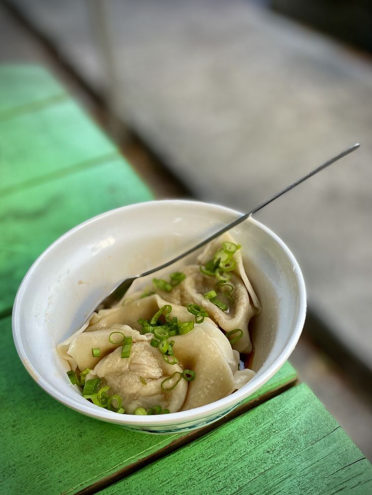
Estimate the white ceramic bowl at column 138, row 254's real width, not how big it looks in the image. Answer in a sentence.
The true width of the white ceramic bowl at column 138, row 254 is 5.6 inches.

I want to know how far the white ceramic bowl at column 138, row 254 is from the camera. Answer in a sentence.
From where the picture was taken, the white ceramic bowl at column 138, row 254 is about 15.3 inches away.

